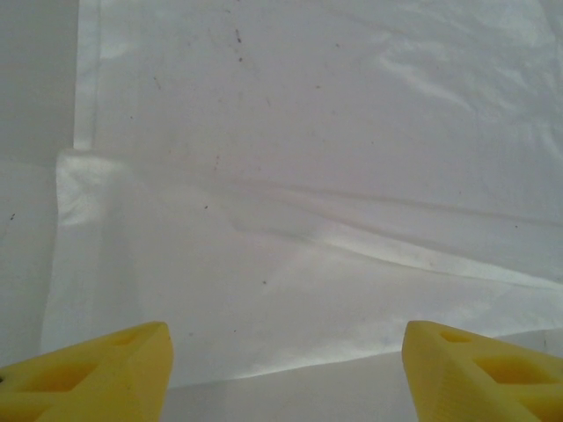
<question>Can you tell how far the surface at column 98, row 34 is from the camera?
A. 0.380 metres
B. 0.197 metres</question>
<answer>B.</answer>
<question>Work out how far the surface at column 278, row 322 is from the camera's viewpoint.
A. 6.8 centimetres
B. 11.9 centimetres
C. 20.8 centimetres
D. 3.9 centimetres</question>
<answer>C.</answer>
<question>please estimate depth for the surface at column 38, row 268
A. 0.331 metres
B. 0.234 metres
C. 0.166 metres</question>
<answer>C.</answer>
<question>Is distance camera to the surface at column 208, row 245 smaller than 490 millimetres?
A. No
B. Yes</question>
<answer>B.</answer>
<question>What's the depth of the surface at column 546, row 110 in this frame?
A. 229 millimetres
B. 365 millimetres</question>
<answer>B.</answer>
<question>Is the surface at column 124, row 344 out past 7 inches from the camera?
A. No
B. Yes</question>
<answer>A.</answer>
